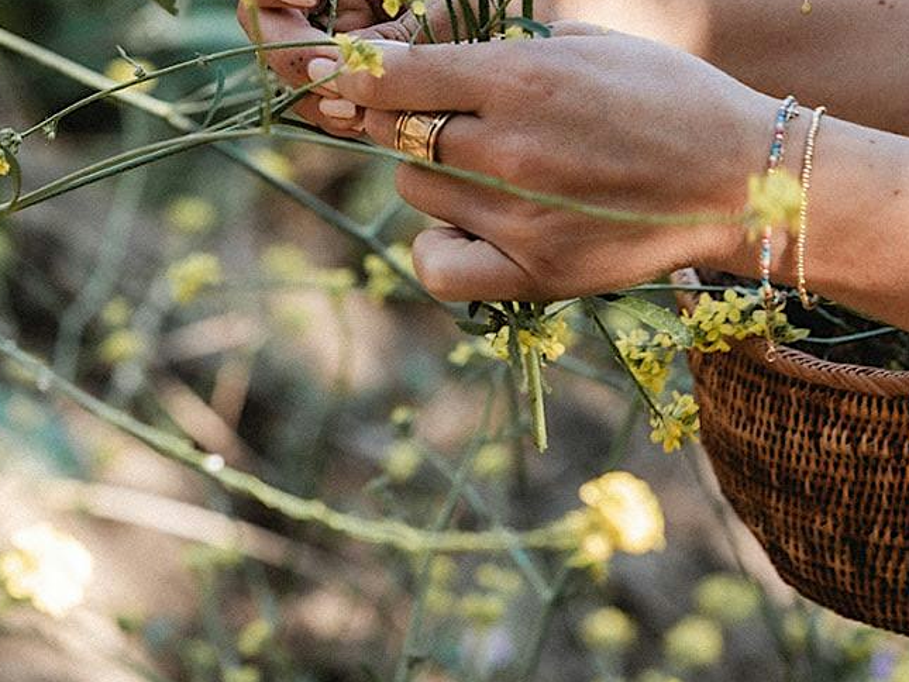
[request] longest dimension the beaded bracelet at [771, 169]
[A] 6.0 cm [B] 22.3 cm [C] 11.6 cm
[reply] A
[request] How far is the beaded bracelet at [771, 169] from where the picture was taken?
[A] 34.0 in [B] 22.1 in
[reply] A
